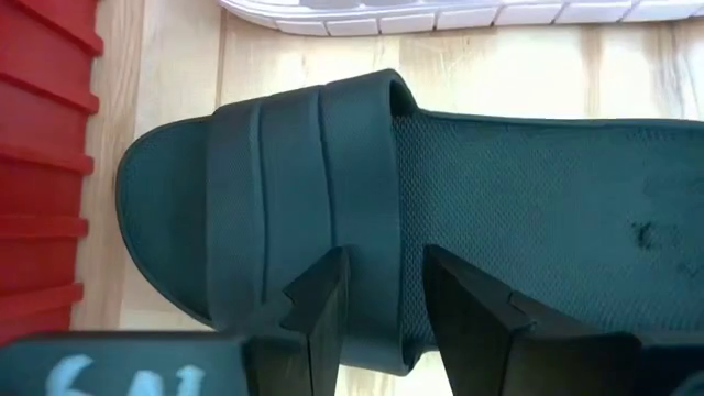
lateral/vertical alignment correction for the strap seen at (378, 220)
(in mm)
left by 3, up by 15
